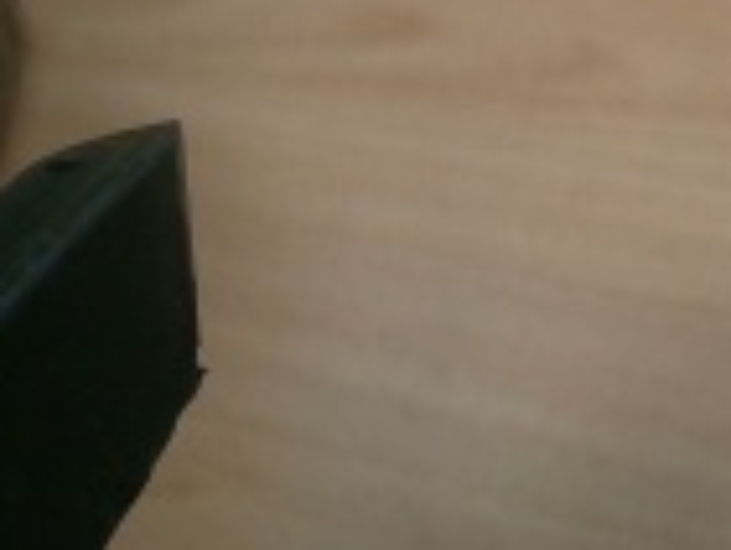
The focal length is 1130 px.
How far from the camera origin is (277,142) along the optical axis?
204mm

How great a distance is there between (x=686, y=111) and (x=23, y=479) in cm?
14.5

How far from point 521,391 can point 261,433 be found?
0.128ft

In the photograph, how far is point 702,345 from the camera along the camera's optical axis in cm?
16.8

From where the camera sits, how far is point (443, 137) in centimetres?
19.8

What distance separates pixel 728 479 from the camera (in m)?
0.157

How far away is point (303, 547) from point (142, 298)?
82 mm

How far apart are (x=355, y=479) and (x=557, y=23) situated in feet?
0.308

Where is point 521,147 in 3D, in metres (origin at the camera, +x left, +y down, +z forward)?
(-0.027, -0.022, 0.193)

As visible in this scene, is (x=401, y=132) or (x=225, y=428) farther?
(x=401, y=132)

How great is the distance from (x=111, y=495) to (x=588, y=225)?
0.371 ft

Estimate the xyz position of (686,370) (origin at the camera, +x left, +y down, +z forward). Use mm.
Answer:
(-48, 14, 166)

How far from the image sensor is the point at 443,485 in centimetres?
16.5

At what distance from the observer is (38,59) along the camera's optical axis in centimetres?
22.5

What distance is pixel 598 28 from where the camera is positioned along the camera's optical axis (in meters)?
0.205

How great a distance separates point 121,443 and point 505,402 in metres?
0.090

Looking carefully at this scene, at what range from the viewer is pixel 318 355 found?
7.07 inches

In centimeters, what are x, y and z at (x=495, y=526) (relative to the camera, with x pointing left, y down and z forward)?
(-1.9, 3.5, 16.0)

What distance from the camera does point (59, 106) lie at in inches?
8.56
